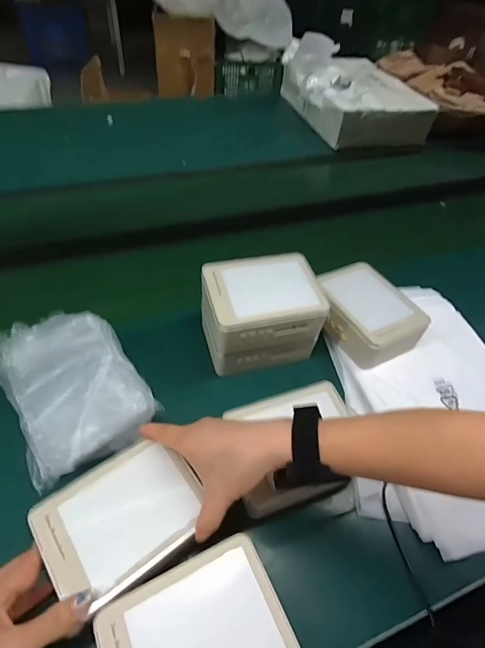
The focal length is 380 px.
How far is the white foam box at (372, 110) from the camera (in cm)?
108.8
